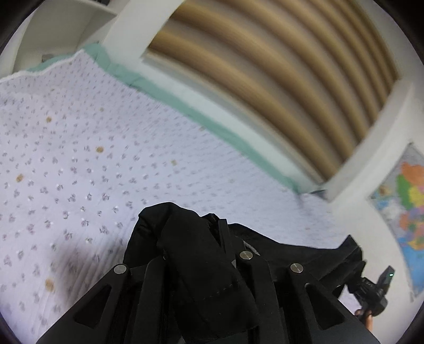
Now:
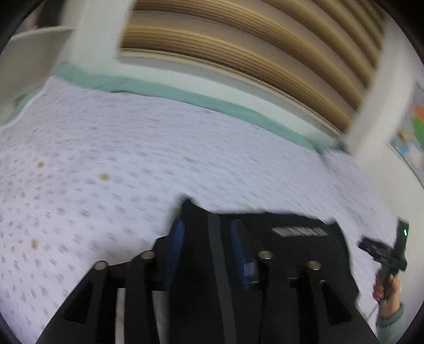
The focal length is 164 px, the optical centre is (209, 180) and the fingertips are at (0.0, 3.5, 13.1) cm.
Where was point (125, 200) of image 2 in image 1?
[110, 173]
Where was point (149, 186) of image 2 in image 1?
[134, 169]
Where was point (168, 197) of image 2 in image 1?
[147, 184]
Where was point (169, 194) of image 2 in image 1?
[149, 182]
